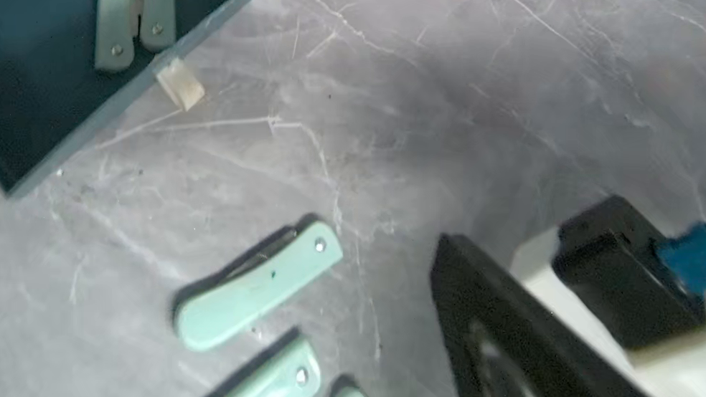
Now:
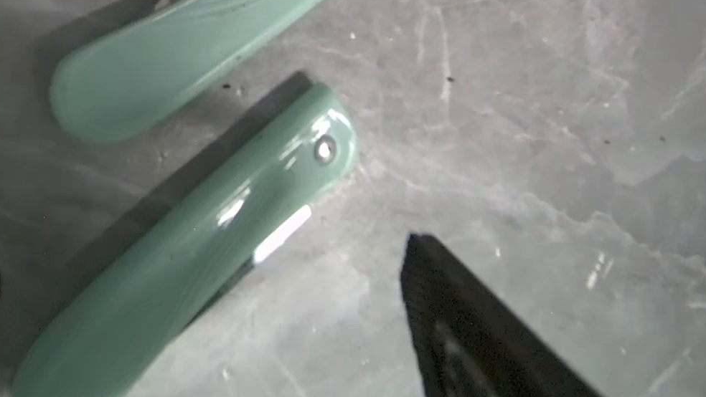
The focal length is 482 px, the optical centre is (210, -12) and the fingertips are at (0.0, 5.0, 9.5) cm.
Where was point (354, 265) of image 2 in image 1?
out of view
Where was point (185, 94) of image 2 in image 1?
[233, 330]
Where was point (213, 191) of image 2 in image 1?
[243, 390]
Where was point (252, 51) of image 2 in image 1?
[267, 312]
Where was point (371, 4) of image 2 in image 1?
[331, 292]
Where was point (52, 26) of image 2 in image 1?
[177, 285]
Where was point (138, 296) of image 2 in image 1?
out of view
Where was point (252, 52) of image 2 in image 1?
[266, 312]
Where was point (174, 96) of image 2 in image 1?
[228, 330]
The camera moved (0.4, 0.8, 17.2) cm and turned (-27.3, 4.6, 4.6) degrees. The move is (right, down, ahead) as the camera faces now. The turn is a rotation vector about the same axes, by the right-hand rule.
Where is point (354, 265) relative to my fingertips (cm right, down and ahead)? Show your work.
Same point in image 1: out of view, so can't triangulate
Depth by eye ≈ 13.2 cm
Right of the camera ≈ 4.0 cm
Down from the camera ≈ 7.2 cm
Offset = (right, down, depth) - fingertips = (4.0, 7.2, 13.2) - (0.0, 5.0, 9.5) = (4.0, 2.2, 3.7) cm
Is that point where the fingertips would close? no
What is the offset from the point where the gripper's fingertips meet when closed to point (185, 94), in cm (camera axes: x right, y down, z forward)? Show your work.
Same point in image 1: (233, 330)
Lens distortion: small, but non-square pixels can throw off triangulation
Depth by eye ≈ 11.2 cm
Right of the camera ≈ -0.6 cm
Down from the camera ≈ 2.3 cm
Offset = (right, down, depth) - fingertips = (-0.6, 2.3, 11.2) - (0.0, 5.0, 9.5) = (-0.6, -2.7, 1.7) cm
Is that point where the fingertips would close? no
